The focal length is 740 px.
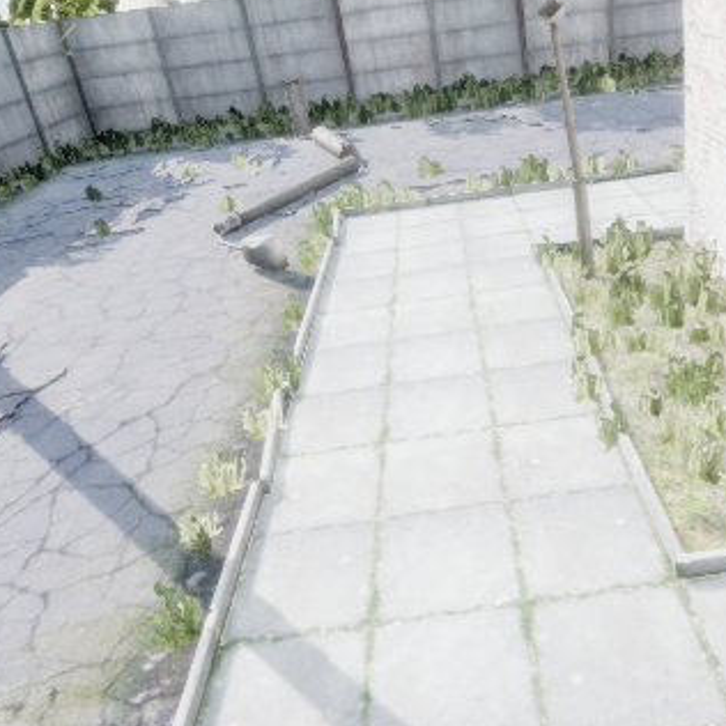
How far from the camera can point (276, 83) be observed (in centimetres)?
2404

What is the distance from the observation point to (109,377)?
29.5ft

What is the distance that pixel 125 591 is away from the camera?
228 inches

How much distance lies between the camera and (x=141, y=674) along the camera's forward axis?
510 centimetres

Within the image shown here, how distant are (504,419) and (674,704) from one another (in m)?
3.01

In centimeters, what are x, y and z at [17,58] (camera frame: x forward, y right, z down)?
(2134, -944, -859)

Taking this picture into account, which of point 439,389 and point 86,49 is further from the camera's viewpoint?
point 86,49

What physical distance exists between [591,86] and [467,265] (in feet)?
40.7

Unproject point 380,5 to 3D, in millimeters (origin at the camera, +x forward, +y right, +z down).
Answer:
(22591, 632, -11428)

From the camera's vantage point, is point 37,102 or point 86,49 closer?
point 37,102

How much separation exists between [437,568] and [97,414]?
14.8 feet

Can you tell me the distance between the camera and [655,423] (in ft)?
20.1

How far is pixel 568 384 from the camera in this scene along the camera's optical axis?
6.93 meters

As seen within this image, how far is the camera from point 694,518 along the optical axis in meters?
5.11

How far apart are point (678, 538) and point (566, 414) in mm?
1747

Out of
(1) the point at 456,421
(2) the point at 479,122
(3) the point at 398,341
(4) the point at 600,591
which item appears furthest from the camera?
(2) the point at 479,122

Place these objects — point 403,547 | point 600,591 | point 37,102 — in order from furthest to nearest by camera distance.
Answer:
point 37,102 > point 403,547 > point 600,591

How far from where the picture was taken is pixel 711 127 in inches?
307

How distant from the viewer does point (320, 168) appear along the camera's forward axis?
16546 millimetres

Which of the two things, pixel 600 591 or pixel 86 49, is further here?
pixel 86 49

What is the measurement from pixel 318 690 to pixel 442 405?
3034 mm

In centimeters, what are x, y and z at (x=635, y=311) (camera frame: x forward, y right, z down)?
(794, 311, -60)

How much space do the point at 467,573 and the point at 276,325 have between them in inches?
197
